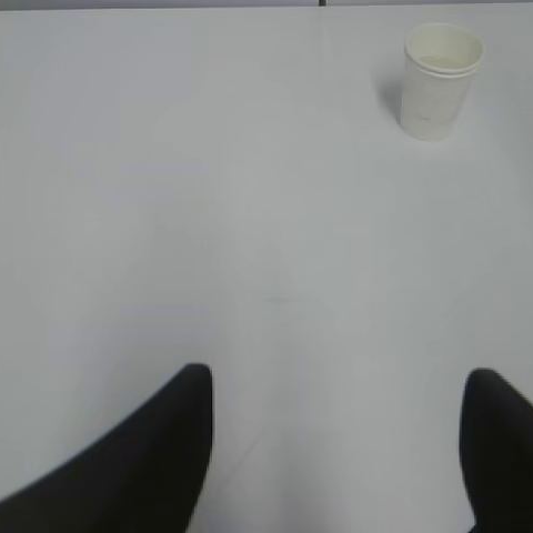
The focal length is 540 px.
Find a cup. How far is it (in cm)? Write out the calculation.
Location: (442, 52)
Endpoints: (405, 79), (469, 84)
Size in the image = sqrt((469 - 405)**2 + (84 - 79)**2) = 64 px
True size ~ 5.6 cm
Distance from the camera = focal length * true size / size in the image = 540 * 5.6 / 64 = 47.2 cm
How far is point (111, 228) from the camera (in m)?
0.448
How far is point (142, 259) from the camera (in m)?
0.431
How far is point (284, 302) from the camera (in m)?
0.413
